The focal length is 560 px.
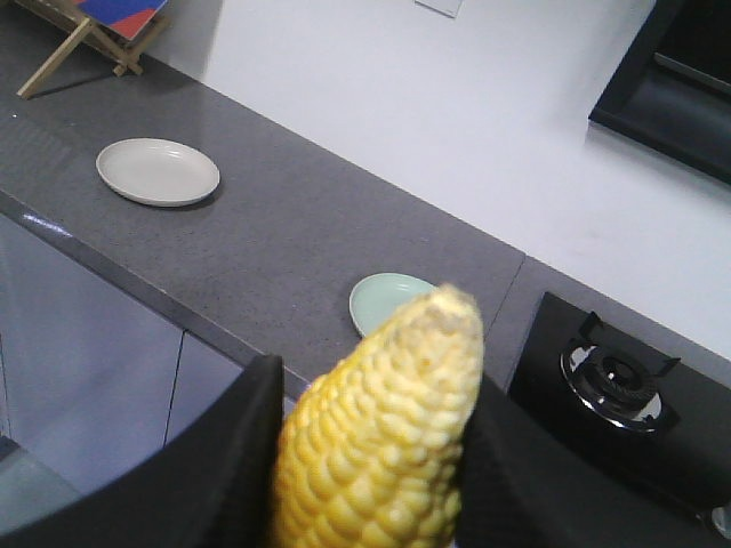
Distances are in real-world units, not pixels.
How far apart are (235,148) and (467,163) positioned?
47.6 cm

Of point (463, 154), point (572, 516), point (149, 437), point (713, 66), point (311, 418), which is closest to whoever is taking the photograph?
point (572, 516)

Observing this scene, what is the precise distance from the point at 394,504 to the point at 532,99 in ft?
3.479

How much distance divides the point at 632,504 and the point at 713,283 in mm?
1159

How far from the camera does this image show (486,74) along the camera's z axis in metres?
1.067

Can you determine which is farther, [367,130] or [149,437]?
[367,130]

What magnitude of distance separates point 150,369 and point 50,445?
509mm

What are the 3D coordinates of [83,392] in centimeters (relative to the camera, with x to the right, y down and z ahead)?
(-51.5, 24.5, 104.6)

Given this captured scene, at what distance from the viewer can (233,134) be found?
3.961 ft

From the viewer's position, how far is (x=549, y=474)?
7.8cm

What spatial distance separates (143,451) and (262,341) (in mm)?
450

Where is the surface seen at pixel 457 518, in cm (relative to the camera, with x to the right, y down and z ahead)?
(1.6, 4.6, 10.1)

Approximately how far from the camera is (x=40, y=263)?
0.910 meters

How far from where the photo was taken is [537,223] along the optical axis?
45.35 inches

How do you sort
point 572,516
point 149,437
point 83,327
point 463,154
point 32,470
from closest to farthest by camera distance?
point 572,516
point 83,327
point 149,437
point 463,154
point 32,470

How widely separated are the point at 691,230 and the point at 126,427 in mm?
1087

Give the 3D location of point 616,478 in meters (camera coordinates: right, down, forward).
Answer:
(0.330, 0.290, 0.750)

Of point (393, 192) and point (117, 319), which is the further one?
point (393, 192)

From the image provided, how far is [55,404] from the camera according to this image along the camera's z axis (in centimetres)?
112.2

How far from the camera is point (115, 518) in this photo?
0.064 meters

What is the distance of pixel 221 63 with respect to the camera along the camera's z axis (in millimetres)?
1310

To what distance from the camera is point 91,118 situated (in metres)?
1.085

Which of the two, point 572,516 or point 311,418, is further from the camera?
point 311,418
